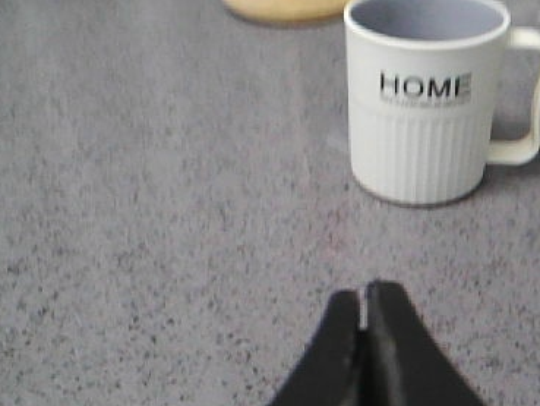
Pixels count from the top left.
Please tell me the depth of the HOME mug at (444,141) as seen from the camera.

I'd say 34.8 cm.

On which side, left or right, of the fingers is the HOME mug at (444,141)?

Right, that's it.

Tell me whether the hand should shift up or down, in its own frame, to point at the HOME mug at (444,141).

Move the gripper down.

